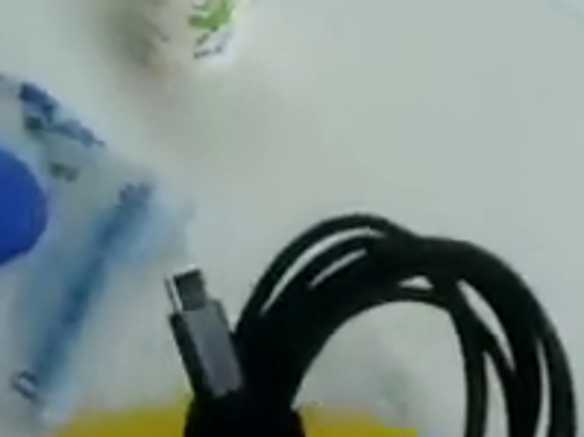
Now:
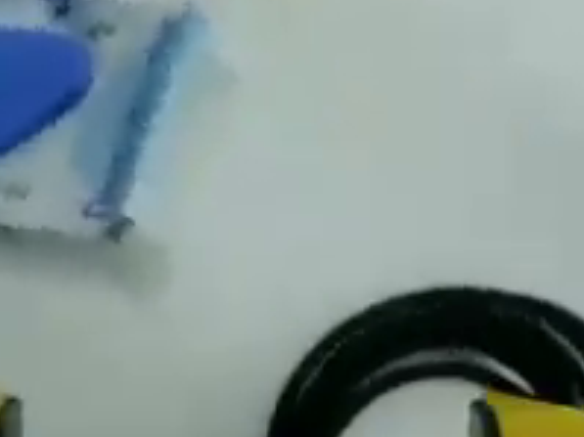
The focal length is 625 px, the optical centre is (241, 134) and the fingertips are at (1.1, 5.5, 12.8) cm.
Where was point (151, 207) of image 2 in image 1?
[75, 400]
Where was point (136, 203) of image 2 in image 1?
[62, 394]
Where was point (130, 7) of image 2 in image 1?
[97, 153]
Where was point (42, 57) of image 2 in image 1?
[0, 186]
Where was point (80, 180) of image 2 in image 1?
[14, 347]
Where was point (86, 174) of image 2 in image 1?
[20, 342]
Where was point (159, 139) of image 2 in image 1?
[93, 331]
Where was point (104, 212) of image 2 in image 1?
[32, 392]
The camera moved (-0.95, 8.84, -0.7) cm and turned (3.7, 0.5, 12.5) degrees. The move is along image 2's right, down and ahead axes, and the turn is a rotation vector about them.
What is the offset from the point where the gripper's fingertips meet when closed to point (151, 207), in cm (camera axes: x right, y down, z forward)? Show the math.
Match in image 1: (75, 400)
Lens distortion: too large to triangulate
Estimated depth ~ 18.1 cm
Right of the camera = (x - centre x) * depth / focal length = (151 - 241) * 18.1 / 625 = -2.6 cm
Down from the camera = (y - centre y) * depth / focal length = (207 - 134) * 18.1 / 625 = 2.1 cm
From the fingertips = (right, down, depth) - fingertips = (-2.6, 2.1, 18.1) - (1.1, 5.5, 12.8) = (-3.7, -3.4, 5.3) cm
Between the fingers? no
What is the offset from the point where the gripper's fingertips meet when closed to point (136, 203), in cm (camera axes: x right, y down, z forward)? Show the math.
Match in image 1: (62, 394)
Lens distortion: too large to triangulate
Estimated depth ~ 17.8 cm
Right of the camera = (x - centre x) * depth / focal length = (136 - 241) * 17.8 / 625 = -3.0 cm
Down from the camera = (y - centre y) * depth / focal length = (203 - 134) * 17.8 / 625 = 2.0 cm
From the fingertips = (right, down, depth) - fingertips = (-3.0, 2.0, 17.8) - (1.1, 5.5, 12.8) = (-4.1, -3.5, 5.0) cm
Between the fingers? no
